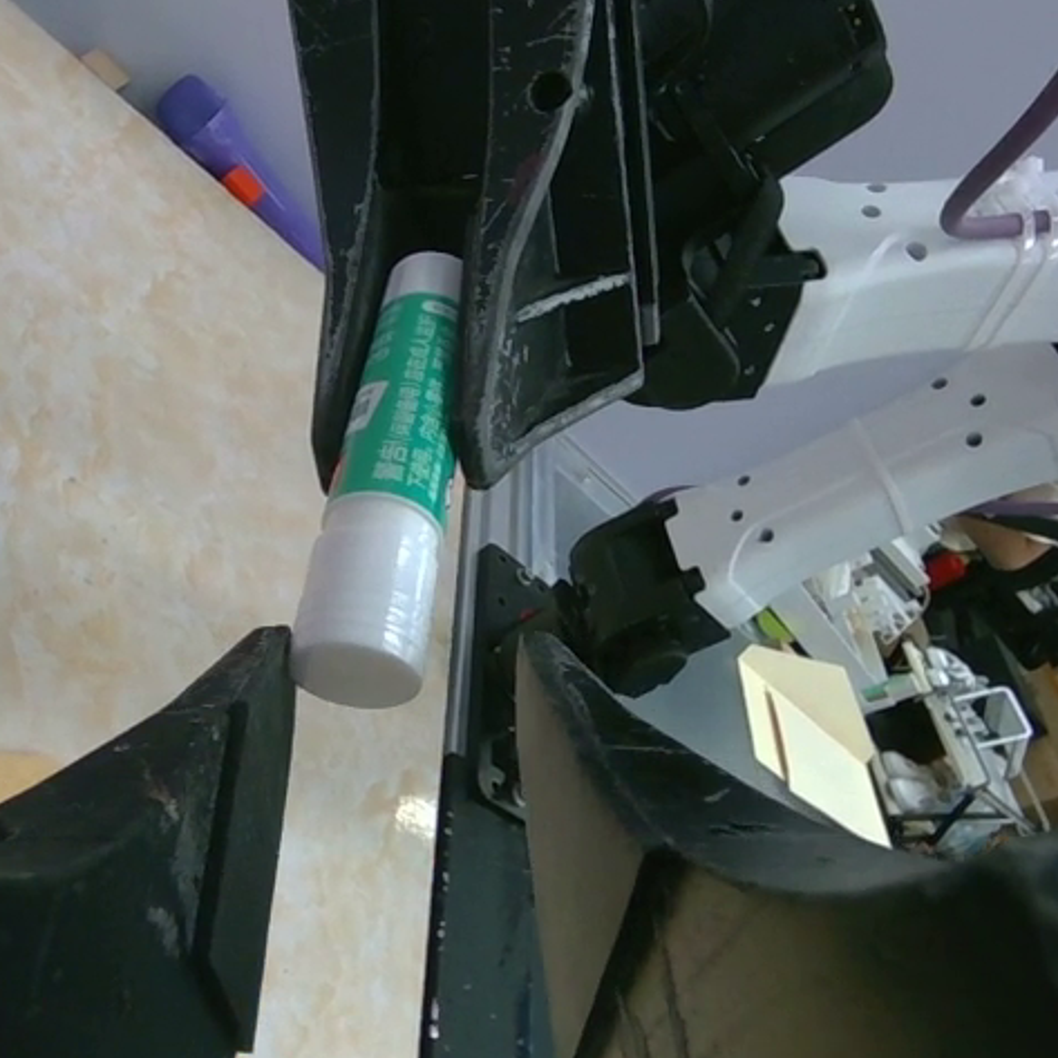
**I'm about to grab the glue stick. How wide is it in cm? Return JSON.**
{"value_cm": 1.8}

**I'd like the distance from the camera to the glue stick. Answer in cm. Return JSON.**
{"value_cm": 13.4}

